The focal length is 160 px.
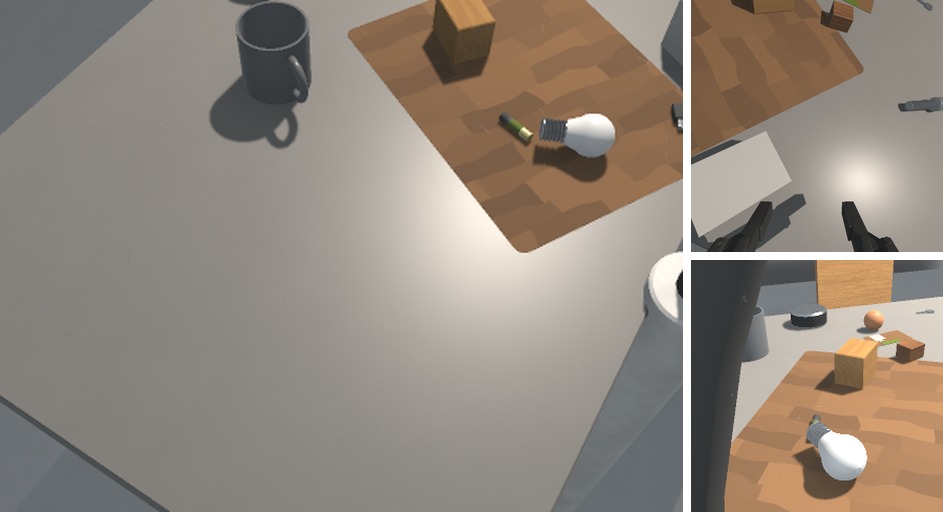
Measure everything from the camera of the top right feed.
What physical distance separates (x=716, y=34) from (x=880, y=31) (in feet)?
0.965

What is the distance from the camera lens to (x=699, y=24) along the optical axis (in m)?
0.232

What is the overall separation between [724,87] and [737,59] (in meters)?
0.049

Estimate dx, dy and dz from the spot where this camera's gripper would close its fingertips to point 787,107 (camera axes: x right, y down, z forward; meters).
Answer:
(-0.033, -0.103, 0.078)

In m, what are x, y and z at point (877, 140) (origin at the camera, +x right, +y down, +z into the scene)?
(0.094, 0.022, 0.251)

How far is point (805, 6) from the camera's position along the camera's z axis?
0.293 m

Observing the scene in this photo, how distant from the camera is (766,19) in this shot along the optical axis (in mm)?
264

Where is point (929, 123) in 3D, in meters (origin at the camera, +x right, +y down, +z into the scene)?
(0.201, -0.004, 0.287)

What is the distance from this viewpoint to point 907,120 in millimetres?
277

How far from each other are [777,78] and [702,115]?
0.355ft

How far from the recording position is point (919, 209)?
23.5cm

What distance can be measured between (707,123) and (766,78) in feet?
0.319

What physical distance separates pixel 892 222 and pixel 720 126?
259 millimetres

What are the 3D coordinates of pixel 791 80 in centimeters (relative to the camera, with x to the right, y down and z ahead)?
(-3.9, -6.9, 24.3)

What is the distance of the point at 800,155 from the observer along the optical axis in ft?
0.703

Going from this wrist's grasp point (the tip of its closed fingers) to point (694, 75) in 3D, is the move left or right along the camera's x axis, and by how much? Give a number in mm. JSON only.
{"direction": "left", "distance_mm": 150}

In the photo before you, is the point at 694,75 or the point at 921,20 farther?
the point at 921,20

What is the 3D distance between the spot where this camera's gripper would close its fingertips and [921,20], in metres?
0.459

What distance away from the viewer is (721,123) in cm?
20.1

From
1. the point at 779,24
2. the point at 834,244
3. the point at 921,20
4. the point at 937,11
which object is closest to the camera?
the point at 834,244

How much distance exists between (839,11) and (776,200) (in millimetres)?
306

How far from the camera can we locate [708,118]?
0.199m

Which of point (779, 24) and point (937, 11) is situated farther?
point (937, 11)

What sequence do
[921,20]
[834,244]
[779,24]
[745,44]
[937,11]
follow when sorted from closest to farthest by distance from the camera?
[834,244], [745,44], [779,24], [921,20], [937,11]

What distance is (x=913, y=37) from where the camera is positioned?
34.6 cm

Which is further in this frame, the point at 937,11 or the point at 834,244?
the point at 937,11

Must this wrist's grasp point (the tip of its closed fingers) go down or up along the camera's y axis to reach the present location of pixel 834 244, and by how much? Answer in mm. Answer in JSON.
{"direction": "down", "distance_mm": 66}
